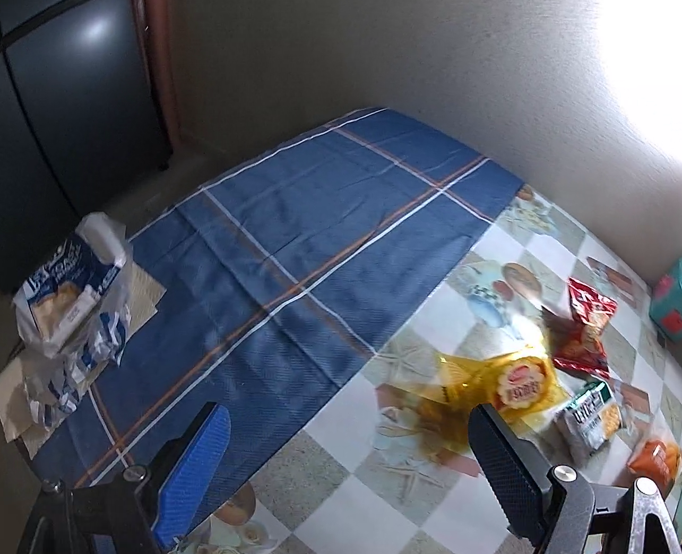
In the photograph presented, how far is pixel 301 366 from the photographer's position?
249mm

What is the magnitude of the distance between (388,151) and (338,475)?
409 mm

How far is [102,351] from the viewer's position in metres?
0.193

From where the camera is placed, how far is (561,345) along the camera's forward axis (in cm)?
26.5

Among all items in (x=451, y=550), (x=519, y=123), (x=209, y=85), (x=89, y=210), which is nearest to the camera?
(x=451, y=550)

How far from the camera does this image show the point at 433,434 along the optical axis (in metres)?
0.220

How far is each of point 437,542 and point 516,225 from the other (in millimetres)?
360

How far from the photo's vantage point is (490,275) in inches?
12.47

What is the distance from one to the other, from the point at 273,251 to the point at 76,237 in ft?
0.745

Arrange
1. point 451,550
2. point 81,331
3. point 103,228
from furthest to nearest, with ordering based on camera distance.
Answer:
point 103,228 → point 81,331 → point 451,550

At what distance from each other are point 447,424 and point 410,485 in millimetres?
57

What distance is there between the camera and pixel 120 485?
0.055 meters

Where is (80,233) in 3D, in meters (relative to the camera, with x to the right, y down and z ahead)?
(-0.280, -0.058, 0.268)

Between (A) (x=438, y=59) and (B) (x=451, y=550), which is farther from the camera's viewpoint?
(A) (x=438, y=59)

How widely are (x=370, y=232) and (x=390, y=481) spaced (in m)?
0.239

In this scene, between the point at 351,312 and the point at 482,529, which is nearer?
the point at 482,529

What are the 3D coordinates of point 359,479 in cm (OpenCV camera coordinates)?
(1.3, 14.3, 19.8)

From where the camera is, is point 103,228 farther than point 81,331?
Yes

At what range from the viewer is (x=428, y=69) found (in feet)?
1.432

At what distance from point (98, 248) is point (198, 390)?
0.589 ft

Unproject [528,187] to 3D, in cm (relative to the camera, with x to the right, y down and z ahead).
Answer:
(27.5, -14.2, 41.5)

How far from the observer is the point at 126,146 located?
93.6 centimetres

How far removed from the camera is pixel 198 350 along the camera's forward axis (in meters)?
0.251
